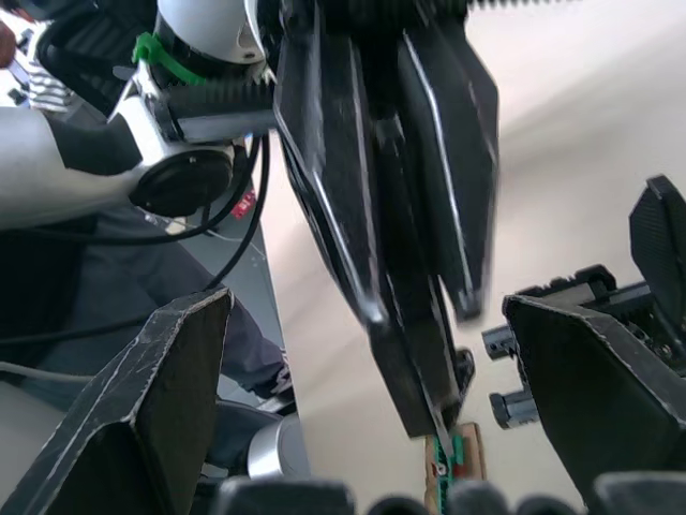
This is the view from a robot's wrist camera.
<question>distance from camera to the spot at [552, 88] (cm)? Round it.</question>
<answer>Roughly 31 centimetres.</answer>
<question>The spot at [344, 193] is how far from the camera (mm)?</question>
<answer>Roughly 70 millimetres from the viewpoint.</answer>
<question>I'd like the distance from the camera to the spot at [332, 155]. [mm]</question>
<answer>Approximately 72 millimetres.</answer>
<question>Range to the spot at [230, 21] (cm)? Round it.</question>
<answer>Close to 19 centimetres.</answer>
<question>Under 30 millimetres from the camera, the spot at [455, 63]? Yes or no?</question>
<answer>No</answer>
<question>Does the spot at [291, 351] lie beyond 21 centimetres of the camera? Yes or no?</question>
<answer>Yes</answer>
